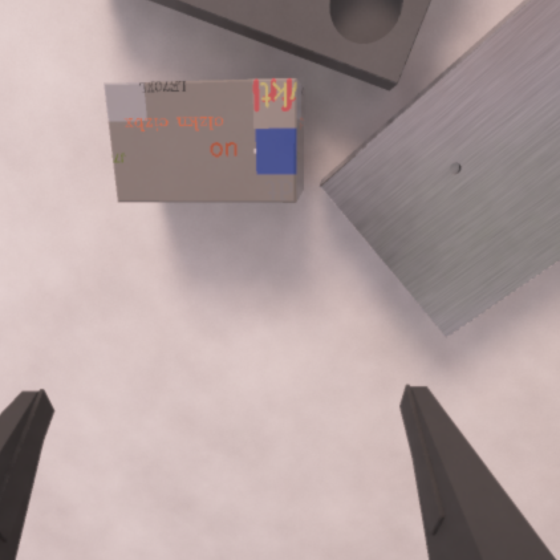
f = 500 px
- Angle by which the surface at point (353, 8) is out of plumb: 90°
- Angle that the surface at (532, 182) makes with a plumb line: 90°
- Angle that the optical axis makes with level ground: 73°
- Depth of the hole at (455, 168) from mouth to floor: 0.3 cm
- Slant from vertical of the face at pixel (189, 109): 90°
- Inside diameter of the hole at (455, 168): 0.5 cm
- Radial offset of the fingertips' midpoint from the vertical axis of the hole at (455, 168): 8.4 cm
